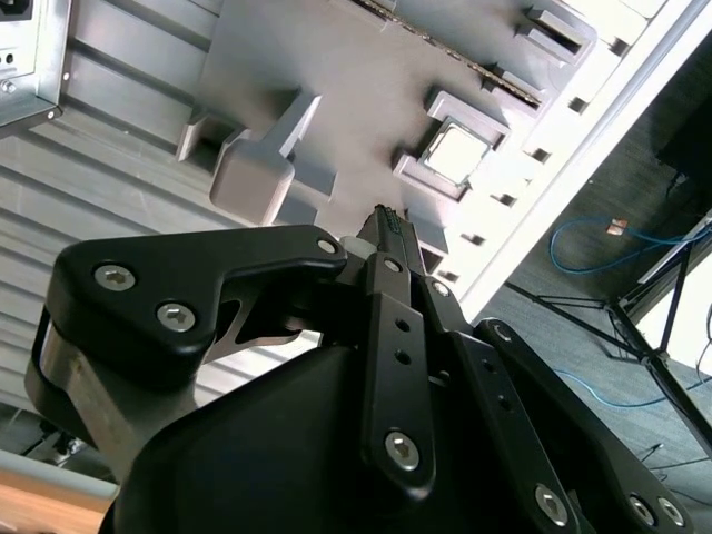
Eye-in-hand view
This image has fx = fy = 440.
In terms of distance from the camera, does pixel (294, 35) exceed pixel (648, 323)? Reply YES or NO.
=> NO.
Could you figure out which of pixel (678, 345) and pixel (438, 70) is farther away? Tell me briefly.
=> Pixel (678, 345) is the farther one.
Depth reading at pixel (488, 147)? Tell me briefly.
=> The camera is 29.9 cm from pixel (488, 147).
